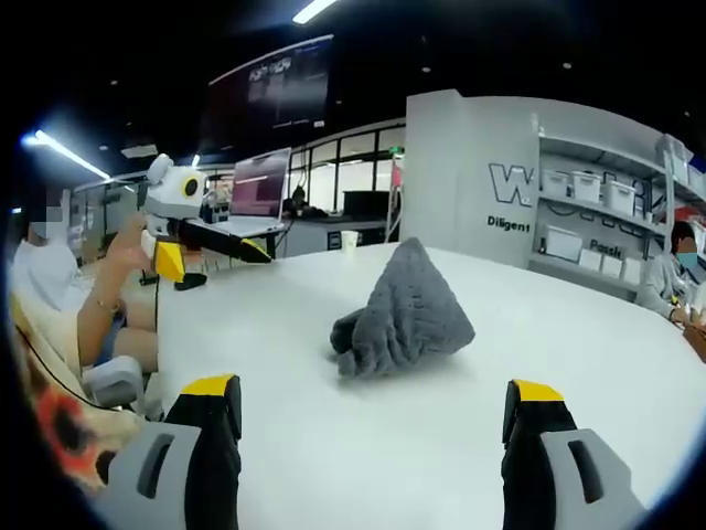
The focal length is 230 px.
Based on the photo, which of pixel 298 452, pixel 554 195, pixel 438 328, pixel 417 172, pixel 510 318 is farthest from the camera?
pixel 417 172

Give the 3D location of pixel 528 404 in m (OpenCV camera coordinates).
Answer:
(0.071, 0.057, 0.072)

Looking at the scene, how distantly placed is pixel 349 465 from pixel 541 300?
65.0 cm

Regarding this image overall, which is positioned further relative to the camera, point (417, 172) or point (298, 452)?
point (417, 172)

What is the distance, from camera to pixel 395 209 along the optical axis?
9.275 ft

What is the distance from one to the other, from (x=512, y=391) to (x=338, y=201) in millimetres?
4713

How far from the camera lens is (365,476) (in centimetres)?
14.0

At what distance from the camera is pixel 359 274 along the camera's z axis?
0.68 metres

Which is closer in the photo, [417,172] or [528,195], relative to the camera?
[528,195]

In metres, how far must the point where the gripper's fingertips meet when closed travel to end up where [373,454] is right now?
0.11

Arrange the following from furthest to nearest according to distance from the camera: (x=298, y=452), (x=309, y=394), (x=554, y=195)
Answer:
(x=554, y=195) → (x=309, y=394) → (x=298, y=452)

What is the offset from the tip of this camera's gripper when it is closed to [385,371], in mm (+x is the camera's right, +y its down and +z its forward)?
(12, 57, 128)

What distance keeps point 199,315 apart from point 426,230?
267.5 centimetres

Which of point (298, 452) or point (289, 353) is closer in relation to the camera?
point (298, 452)

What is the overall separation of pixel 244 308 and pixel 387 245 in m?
0.86

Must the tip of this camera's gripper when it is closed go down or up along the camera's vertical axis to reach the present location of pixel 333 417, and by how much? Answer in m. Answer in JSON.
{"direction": "down", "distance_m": 0.090}

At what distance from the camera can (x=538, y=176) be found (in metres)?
1.44

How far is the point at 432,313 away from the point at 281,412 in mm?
205

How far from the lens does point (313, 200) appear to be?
16.318 ft

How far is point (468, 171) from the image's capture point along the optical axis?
2347mm

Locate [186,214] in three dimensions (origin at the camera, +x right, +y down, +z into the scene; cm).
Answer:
(-22.8, -7.7, 22.7)

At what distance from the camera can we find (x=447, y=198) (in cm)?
252.9

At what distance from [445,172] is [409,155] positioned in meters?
0.51

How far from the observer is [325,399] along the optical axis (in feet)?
0.75

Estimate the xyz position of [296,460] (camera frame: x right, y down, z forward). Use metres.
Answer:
(-0.060, 0.161, 0.148)

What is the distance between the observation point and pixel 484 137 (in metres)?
2.12

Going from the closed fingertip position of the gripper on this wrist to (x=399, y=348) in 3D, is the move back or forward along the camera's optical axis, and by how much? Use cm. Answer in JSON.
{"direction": "forward", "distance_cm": 12.7}
